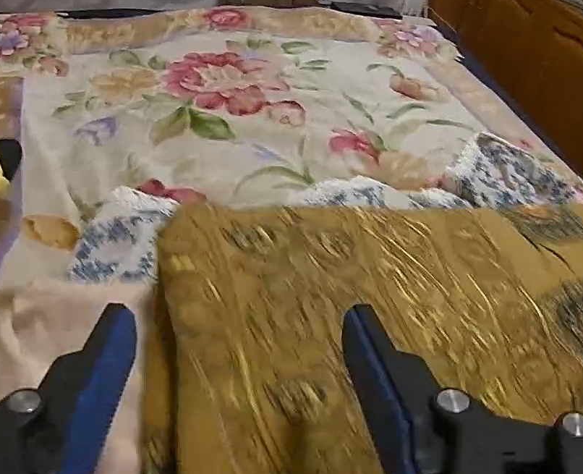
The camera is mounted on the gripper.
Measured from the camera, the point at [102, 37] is 931mm away.
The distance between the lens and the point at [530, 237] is 290mm.
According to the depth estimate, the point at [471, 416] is 74mm from the camera.
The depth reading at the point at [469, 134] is 895mm.
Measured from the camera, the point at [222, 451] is 121mm away.
